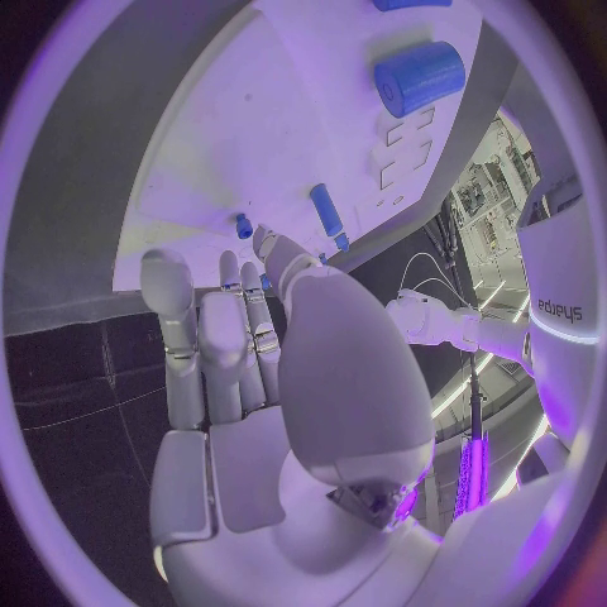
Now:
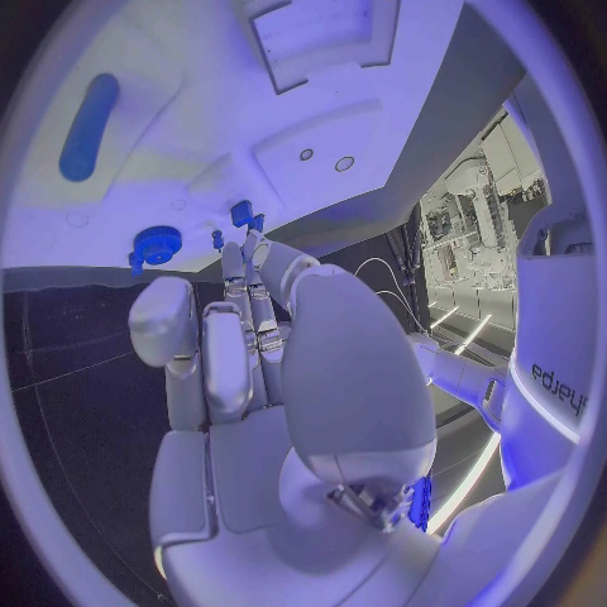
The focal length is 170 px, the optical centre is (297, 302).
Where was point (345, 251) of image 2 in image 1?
[389, 252]
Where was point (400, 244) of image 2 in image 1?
[437, 232]
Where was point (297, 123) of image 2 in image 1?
[377, 190]
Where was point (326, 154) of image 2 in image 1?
[388, 198]
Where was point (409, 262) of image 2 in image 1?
[447, 246]
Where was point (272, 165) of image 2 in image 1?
[361, 210]
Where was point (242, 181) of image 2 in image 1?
[344, 222]
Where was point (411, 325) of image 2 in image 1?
[456, 303]
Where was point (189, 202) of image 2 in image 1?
[310, 237]
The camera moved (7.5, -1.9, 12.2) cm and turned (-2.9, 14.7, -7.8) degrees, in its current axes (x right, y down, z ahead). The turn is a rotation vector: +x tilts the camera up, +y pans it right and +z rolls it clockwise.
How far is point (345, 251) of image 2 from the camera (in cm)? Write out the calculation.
Same point in image 1: (389, 252)
Lens distortion: too large to triangulate
Depth ≈ 64.7 cm
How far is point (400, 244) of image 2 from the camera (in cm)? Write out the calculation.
Same point in image 1: (437, 232)
Lens distortion: too large to triangulate
Depth ≈ 63.2 cm
